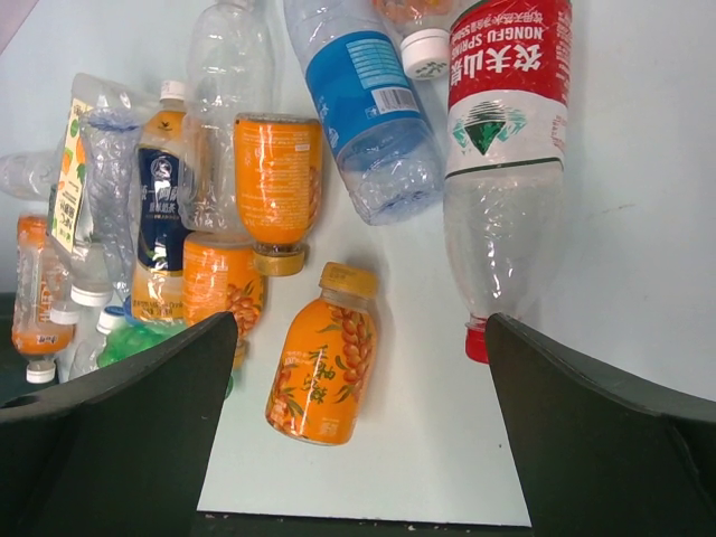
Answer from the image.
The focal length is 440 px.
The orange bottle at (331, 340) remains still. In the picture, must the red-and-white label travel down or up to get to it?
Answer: Down.
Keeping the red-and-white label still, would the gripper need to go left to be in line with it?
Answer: Nope.
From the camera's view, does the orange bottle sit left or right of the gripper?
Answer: Left.
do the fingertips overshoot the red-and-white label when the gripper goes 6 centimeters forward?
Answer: Nope.
